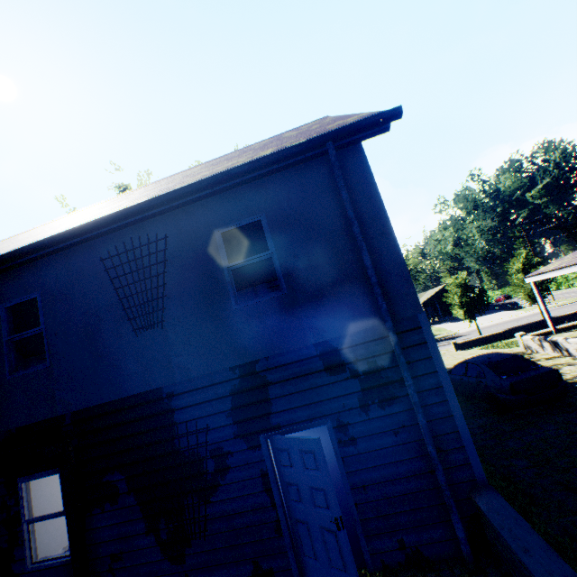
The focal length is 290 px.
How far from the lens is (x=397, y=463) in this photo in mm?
4512

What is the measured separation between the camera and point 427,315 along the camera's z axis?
56.8 m

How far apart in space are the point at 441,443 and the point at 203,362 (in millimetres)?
4119

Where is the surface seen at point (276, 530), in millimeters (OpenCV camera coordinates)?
(-197, 3927, 4680)

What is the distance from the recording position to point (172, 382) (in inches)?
209

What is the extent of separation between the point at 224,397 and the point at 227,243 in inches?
392

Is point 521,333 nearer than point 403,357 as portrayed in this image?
No

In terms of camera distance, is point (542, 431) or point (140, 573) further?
point (542, 431)

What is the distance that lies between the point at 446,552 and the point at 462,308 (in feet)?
96.6

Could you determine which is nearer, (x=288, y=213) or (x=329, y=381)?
(x=329, y=381)

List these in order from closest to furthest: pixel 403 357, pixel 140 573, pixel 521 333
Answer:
pixel 403 357 → pixel 140 573 → pixel 521 333

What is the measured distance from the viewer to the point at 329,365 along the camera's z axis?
488cm

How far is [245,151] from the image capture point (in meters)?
9.08

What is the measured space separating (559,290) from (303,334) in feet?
245

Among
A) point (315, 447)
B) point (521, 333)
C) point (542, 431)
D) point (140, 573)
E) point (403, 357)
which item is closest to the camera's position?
point (315, 447)

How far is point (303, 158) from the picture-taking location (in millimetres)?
5285

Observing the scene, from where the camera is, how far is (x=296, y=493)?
454 cm

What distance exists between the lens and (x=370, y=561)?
14.4 feet

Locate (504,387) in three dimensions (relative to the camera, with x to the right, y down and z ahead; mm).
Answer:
(6748, 3085, 9016)

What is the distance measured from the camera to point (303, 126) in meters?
10.8

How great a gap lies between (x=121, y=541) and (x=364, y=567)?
4.18m

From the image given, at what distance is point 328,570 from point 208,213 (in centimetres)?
613

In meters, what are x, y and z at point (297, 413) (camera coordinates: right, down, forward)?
(0.14, 2.10, 4.86)
